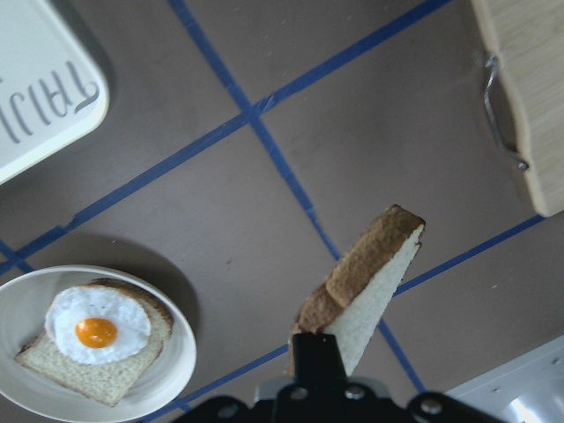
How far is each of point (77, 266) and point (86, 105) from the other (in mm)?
132

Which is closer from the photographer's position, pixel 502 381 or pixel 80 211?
pixel 80 211

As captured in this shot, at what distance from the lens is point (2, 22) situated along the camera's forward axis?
27.5cm

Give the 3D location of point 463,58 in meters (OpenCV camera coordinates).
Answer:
(0.143, -0.122, 0.326)

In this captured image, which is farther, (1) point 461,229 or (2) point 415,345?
(2) point 415,345

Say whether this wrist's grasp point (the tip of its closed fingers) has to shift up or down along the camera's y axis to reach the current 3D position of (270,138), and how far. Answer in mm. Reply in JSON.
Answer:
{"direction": "up", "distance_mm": 117}

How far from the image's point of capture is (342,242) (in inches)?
15.46

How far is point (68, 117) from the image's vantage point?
1.011 feet

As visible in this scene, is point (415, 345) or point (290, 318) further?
point (415, 345)

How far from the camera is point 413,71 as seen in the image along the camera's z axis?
1.068 ft

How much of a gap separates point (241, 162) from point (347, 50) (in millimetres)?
121

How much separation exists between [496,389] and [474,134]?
33.8 centimetres

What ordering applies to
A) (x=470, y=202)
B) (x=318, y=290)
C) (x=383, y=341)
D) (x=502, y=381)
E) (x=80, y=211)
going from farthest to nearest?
(x=502, y=381) > (x=383, y=341) > (x=470, y=202) > (x=80, y=211) > (x=318, y=290)

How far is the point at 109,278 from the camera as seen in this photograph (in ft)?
1.22

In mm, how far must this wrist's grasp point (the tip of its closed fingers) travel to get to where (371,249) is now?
52

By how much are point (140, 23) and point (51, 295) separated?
0.25 meters

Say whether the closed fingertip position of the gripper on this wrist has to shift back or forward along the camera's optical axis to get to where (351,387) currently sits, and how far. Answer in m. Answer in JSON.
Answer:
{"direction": "back", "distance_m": 0.046}

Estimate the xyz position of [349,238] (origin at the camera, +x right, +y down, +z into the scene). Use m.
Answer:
(0.063, 0.026, 0.392)

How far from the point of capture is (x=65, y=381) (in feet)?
1.33

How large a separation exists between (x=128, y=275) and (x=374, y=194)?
230 mm

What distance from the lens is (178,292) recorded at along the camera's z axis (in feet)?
1.30

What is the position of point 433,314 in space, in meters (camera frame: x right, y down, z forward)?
(0.164, 0.113, 0.451)

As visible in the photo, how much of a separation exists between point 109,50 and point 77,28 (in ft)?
0.08

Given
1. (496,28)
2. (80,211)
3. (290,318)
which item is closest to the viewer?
(496,28)

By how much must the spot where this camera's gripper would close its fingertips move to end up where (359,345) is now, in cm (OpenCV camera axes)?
(2.1, -0.1, 1.4)

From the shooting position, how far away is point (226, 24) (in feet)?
0.96

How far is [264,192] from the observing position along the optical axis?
35.9cm
